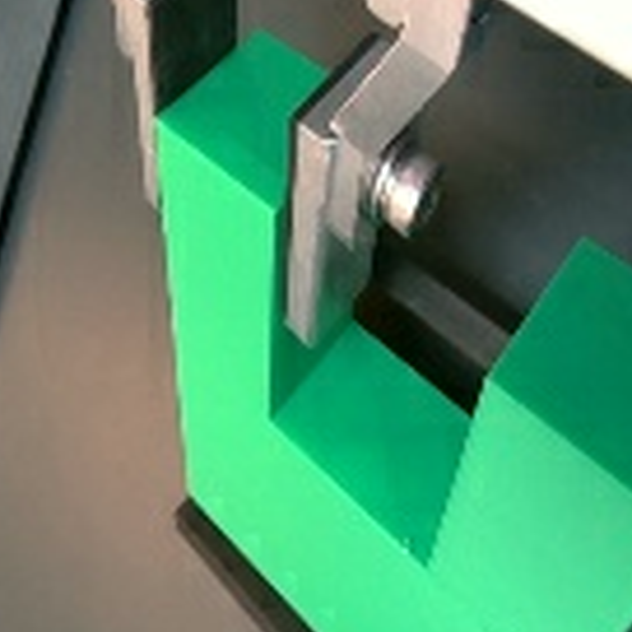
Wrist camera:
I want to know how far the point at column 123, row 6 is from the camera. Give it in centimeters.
13.0
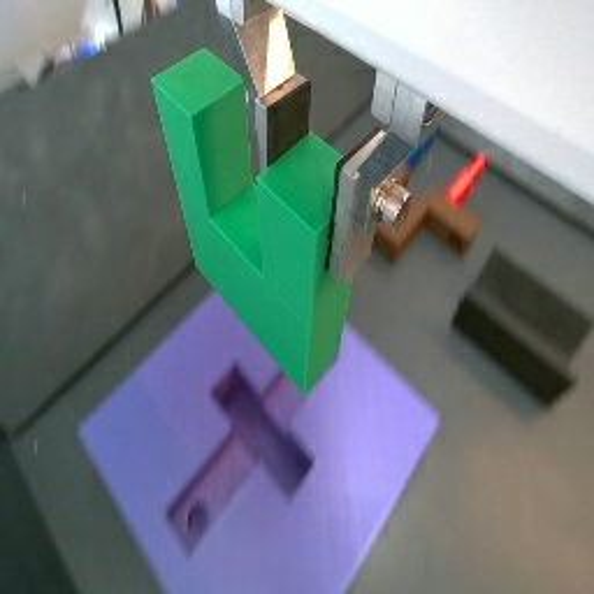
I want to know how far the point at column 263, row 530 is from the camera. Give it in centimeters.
28.6
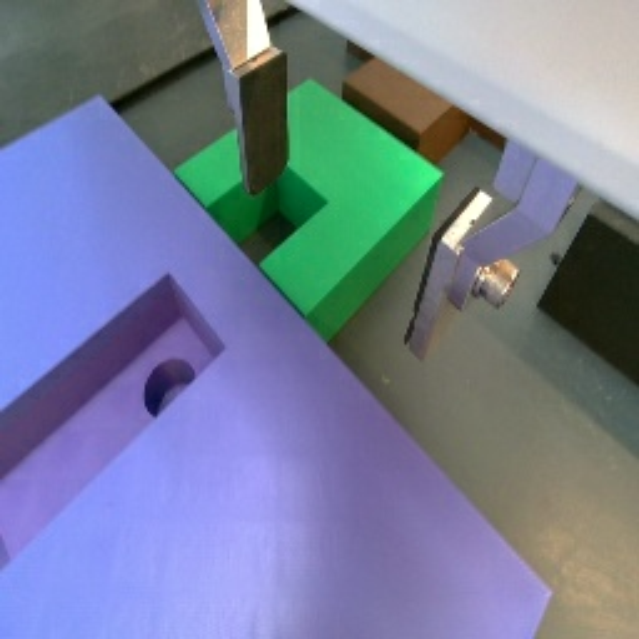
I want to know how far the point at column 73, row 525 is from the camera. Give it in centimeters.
10.0
